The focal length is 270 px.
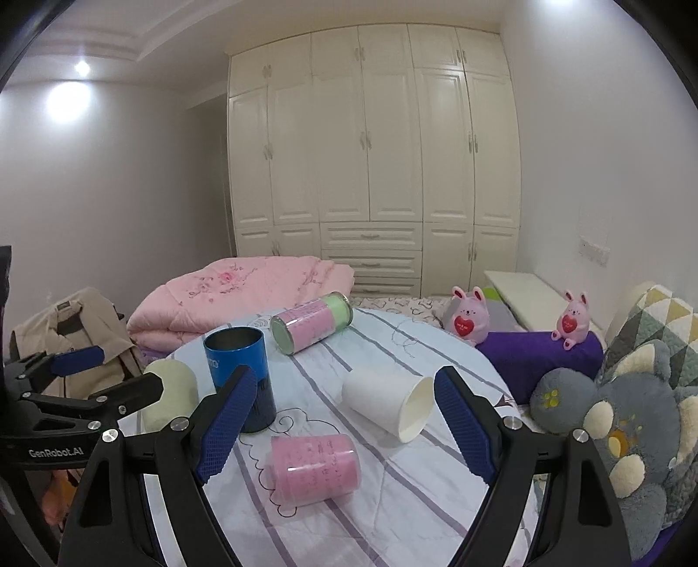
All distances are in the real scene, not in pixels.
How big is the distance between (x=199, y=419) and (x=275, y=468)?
13.2cm

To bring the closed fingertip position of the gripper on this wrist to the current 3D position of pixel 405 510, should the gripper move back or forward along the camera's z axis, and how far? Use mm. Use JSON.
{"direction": "forward", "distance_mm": 44}

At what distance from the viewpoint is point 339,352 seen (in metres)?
0.422

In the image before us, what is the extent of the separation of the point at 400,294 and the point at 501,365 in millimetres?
1541

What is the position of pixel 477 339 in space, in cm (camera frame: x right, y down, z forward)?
(34.8, 10.4, 63.7)

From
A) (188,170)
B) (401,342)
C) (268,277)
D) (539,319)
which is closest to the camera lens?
(401,342)

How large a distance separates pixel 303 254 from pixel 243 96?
157.7 centimetres

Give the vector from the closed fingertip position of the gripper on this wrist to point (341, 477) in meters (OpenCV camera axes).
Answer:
(-0.003, 0.104, 0.050)

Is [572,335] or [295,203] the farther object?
[295,203]

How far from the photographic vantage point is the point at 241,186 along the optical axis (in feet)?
6.741

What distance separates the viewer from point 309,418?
291 millimetres

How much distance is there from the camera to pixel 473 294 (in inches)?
25.23

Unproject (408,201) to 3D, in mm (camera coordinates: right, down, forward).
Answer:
(478, -726, 1853)

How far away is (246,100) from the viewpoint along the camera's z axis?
5.734 ft

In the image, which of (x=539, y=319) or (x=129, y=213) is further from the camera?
(x=129, y=213)

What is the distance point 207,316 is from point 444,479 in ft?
3.156

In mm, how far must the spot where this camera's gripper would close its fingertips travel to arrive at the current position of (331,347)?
312

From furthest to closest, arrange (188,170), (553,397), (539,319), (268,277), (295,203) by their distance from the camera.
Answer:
(188,170)
(295,203)
(268,277)
(539,319)
(553,397)

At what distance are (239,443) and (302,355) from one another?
0.188 m

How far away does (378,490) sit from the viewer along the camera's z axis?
198 millimetres

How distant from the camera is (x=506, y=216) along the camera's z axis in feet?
5.638

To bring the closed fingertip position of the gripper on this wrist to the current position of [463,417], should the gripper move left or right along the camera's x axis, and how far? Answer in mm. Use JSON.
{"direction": "right", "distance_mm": 42}

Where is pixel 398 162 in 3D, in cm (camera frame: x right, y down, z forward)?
(40.4, -100.8, 175.8)

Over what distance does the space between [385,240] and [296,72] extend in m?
1.626

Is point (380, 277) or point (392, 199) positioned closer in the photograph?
point (392, 199)

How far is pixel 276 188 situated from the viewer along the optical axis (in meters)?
2.012

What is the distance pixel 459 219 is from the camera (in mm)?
1819
